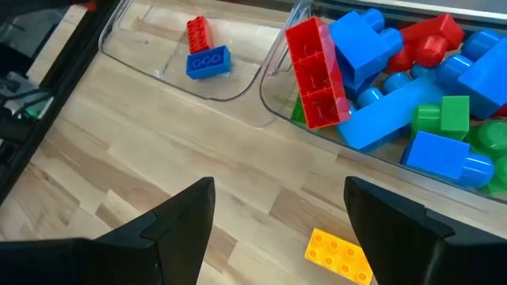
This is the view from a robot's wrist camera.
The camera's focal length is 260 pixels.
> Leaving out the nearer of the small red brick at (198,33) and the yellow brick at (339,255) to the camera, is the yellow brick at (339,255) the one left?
No
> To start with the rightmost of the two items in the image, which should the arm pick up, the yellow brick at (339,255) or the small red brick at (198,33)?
The yellow brick
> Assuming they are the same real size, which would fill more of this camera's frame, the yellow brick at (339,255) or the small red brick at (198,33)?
The yellow brick
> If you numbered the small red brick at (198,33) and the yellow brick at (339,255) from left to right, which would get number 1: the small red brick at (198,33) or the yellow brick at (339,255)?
The small red brick
